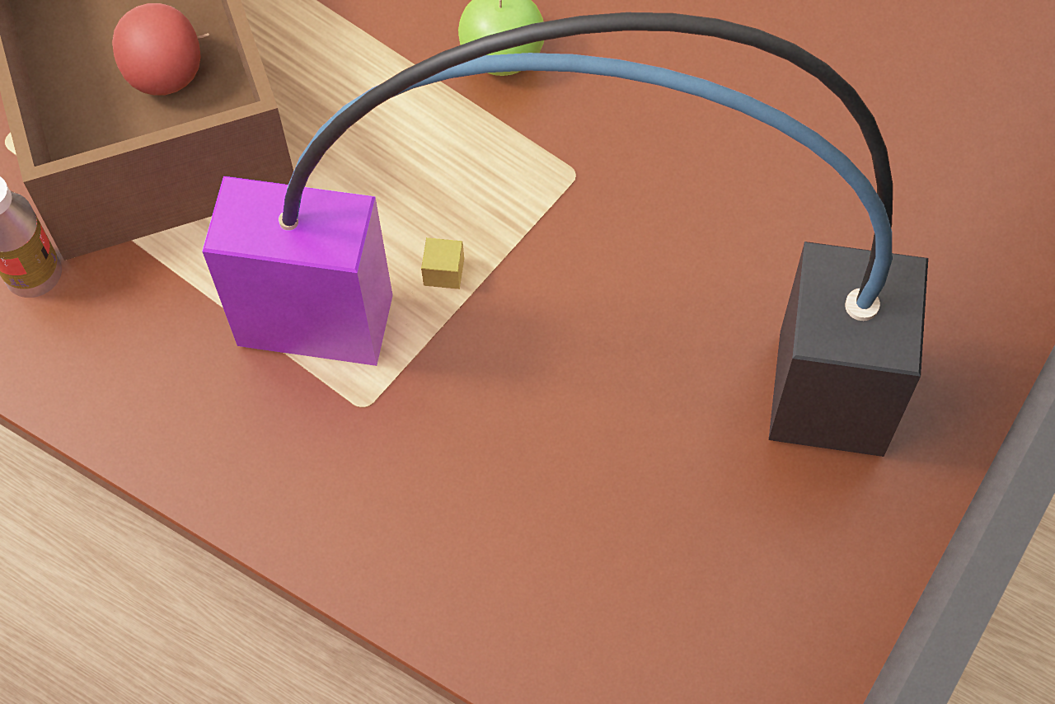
Report the depth value at the block at column 443, row 263. A rough figure will do.

about 1.3 metres

Report the depth value at the spot at column 663, row 410. A rough figure will do.

about 1.3 metres

Report the depth value at the spot at column 820, row 312. A rough figure will do.

about 1.2 metres

Report the depth value at the spot at column 550, row 397. A rough figure will do.

about 1.3 metres

Report the depth value at the spot at column 969, row 299. A rough figure will do.

about 1.4 metres

